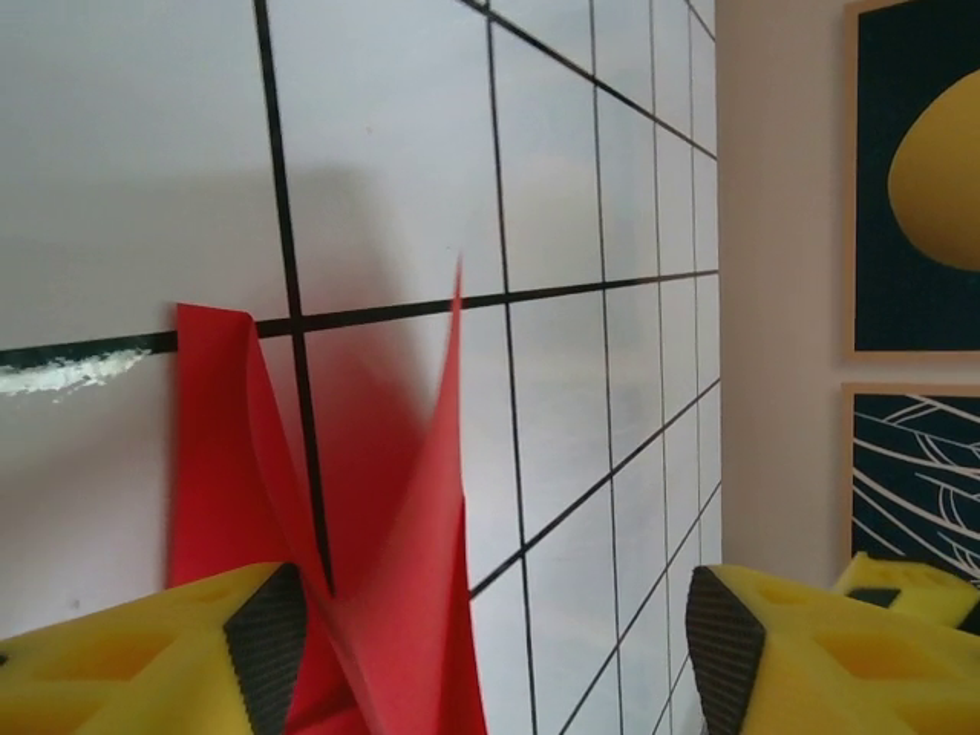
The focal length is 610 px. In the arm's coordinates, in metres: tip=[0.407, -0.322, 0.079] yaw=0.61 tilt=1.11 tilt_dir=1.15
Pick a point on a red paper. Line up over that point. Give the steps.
Red paper: pixel (389, 662)
Going straight down, the gripper lands at: (227, 537)
Error right in the image ≈ 0.052 m
Error up in the image ≈ -0.046 m
Image right, in the arm's axes = (cos(yaw), sin(yaw)) = (cos(0.61), sin(0.61)) = (0.820, 0.573)
Image up, in the arm's axes = (-sin(yaw), cos(yaw)) = (-0.573, 0.820)
Move = error right × image right + error up × image up = 0.052 × (0.820, 0.573) + (-0.046) × (-0.573, 0.820) = (0.069, -0.008) m
Goal = tip + move = (0.407, -0.322) + (0.069, -0.008) = (0.476, -0.330) m
Distance to move = √(0.069² + (-0.008)²) = 0.069 m
Lined up before moving (within 0.02 m)? 0.069 ≥ 0.02, so no
